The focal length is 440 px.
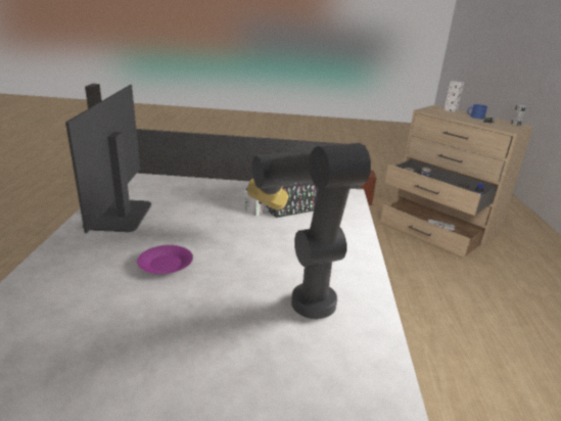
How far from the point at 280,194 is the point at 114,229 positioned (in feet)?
1.767

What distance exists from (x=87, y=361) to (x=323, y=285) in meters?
0.533

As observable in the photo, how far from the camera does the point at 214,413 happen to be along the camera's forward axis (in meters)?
0.805

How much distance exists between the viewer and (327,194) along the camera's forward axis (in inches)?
35.79

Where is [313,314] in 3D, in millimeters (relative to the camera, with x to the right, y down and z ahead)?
(79, 248, 1046)

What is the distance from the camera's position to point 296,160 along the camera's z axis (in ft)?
3.288

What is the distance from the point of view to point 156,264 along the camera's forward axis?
48.40 inches

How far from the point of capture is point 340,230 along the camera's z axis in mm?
1015

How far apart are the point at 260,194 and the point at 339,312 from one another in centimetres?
39.2

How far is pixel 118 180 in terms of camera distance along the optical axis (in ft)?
4.589

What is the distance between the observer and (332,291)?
3.617 ft

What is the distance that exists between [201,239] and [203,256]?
0.335 ft

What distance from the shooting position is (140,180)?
69.51 inches

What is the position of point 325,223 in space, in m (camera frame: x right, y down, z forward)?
(0.097, 0.028, 0.949)

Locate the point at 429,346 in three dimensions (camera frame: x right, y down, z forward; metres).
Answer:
(0.690, 0.631, 2.008)

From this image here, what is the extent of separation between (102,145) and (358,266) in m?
0.829

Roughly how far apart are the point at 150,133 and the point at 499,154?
6.510 ft

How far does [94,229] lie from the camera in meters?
1.382
